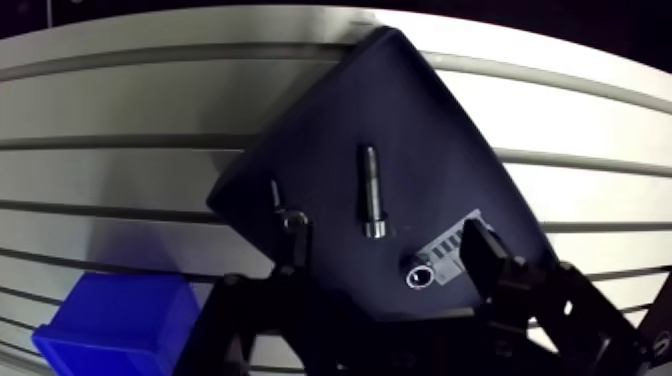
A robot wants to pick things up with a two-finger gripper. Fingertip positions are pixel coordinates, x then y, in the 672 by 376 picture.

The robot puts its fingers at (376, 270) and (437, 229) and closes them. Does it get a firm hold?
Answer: No

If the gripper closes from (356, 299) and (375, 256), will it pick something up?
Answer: No

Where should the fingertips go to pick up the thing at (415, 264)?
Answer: [[387, 277], [446, 257]]

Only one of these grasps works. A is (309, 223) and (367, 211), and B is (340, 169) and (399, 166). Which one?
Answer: B

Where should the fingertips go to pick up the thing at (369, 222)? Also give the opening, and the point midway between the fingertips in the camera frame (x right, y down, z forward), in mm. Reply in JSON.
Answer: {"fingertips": [[331, 224], [414, 191]], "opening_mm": 50, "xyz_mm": [28, 9, 213]}

